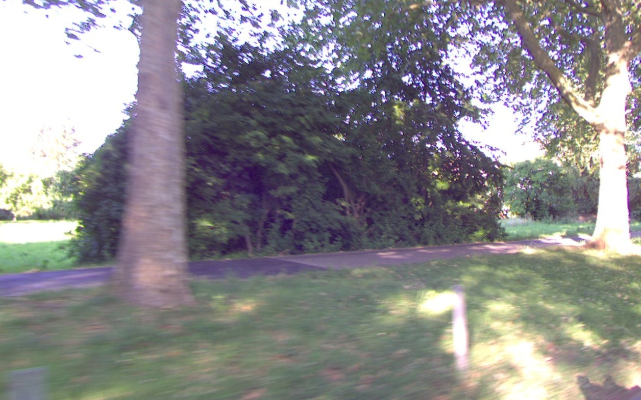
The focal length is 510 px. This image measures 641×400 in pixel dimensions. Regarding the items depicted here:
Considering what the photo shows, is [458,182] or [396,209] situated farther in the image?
[458,182]

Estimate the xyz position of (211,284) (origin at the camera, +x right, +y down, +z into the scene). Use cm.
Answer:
(-157, 117, 720)

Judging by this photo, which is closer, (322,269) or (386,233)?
(322,269)

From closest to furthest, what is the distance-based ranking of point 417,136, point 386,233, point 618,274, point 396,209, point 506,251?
1. point 618,274
2. point 506,251
3. point 386,233
4. point 396,209
5. point 417,136

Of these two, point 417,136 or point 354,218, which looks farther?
point 417,136

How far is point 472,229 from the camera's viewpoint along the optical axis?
2068 cm

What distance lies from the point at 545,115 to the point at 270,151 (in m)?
22.5

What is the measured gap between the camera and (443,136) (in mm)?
21216

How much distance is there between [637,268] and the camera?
1162 cm

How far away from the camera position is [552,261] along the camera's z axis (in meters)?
12.3

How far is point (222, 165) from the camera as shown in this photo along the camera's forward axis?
42.3 ft

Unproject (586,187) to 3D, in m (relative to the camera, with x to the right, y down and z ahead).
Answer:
(31.08, -1.45, 60.68)

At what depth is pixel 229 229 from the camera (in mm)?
12552

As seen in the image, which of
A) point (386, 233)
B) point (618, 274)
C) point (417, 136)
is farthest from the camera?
point (417, 136)

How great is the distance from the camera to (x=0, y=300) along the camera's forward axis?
5.66 metres

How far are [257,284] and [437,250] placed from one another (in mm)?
8439

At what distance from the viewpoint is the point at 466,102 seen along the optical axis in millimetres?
22657

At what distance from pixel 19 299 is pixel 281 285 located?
3.49m

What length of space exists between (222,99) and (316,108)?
2958mm

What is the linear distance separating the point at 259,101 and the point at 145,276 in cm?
839

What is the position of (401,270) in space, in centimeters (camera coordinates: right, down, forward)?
(158, 133, 990)

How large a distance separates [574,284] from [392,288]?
353 centimetres

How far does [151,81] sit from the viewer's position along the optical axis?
598 centimetres
